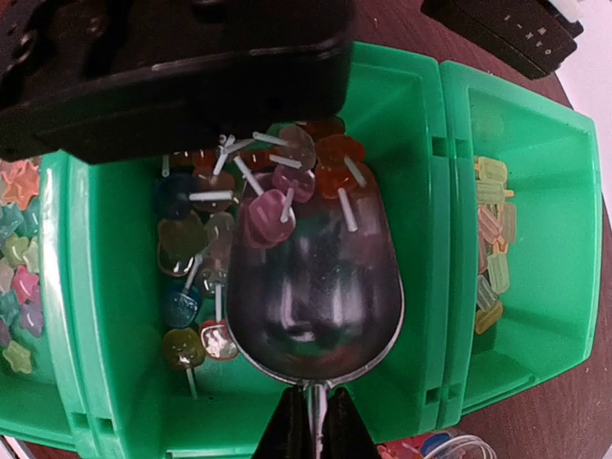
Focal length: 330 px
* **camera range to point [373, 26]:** 23.7 centimetres.
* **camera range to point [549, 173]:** 16.0 centimetres.
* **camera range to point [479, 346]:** 19.2 centimetres.
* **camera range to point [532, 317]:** 17.2 centimetres.
